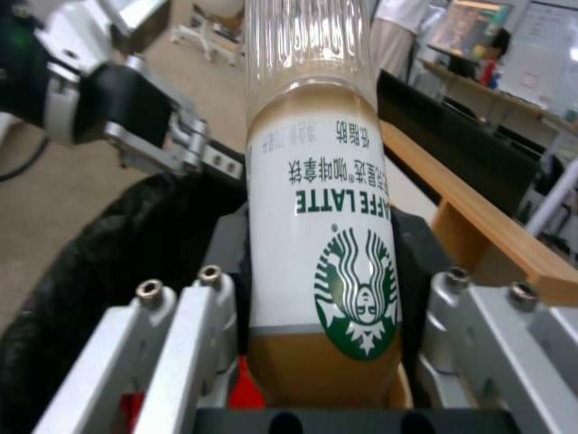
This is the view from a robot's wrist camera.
> How far into the scene is the bottle @ (313, 169), counting from the camera? In m, please. Digits only.
0.09
> Is it the spot at pixel (459, 75) or the spot at pixel (403, 56) that's farther from the camera?
spot at pixel (459, 75)
> From this vantage point, how far off is the spot at pixel (68, 197)? In m, please. Digits only.
0.85
> depth of the spot at pixel (521, 102)
In m, please. Digits only.
1.91
> Between the bottle @ (313, 169) and the spot at pixel (403, 56), what's the distance? In m, please. Digits only.
2.33
> Which is the far one, the spot at pixel (481, 78) or the spot at pixel (51, 71)?
spot at pixel (481, 78)
> Determine whether the spot at pixel (318, 143) is located at a distance greater than 0.17 metres from the camera.
nope
> I'm wondering how far the spot at pixel (51, 71) is from the spot at pixel (318, 143). In m, please. Digits only.
0.16
